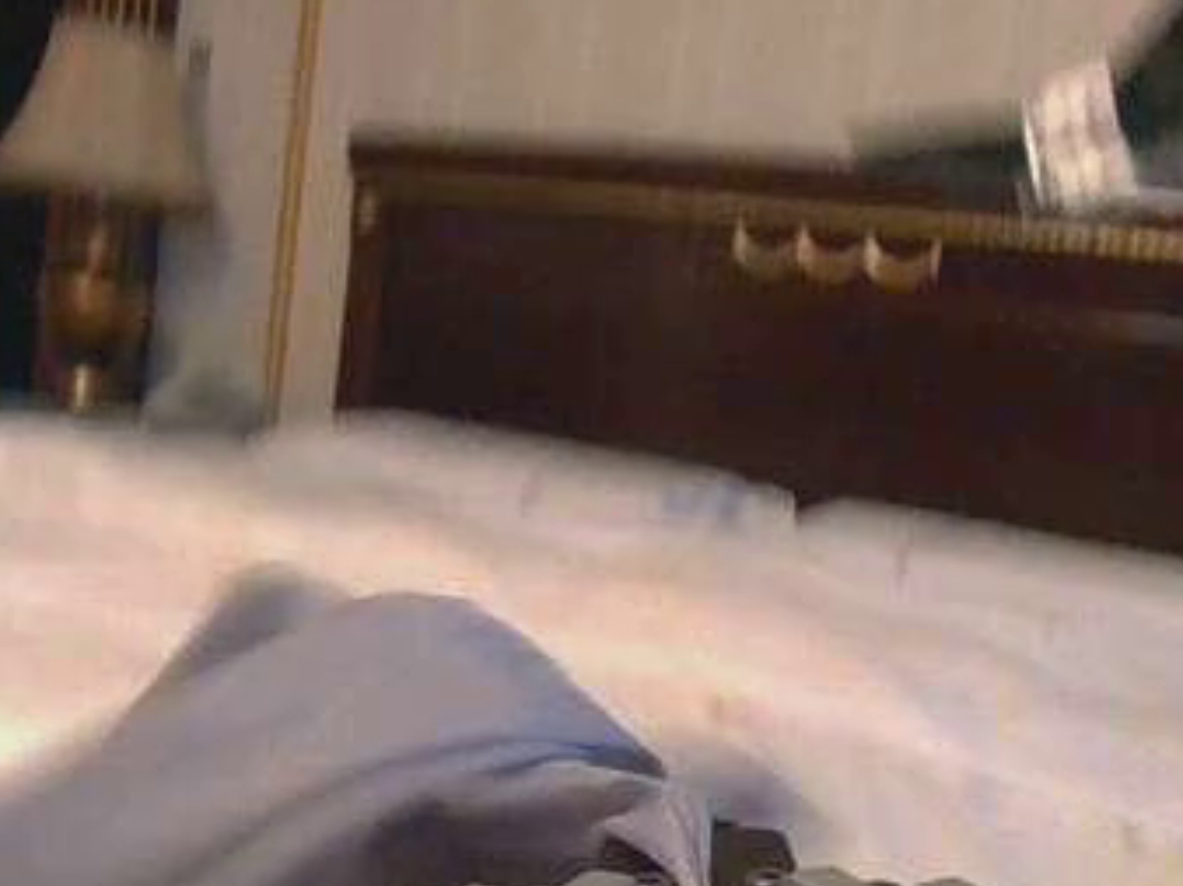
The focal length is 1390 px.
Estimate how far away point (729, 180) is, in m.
2.216
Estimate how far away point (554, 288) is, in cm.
239.2
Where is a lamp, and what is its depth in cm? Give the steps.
Position in the image: (103, 120)
Endpoints: (56, 24), (139, 357)
Apparent size = √((139 − 56)² + (357 − 24)²) = 343 px
True size ≈ 64.1 cm
Distance = focal length × true size / apparent size = 1390 × 64.1 / 343 = 259.8 cm
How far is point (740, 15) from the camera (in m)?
2.251
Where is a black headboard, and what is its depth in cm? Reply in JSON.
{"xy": [957, 379], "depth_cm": 205.4}
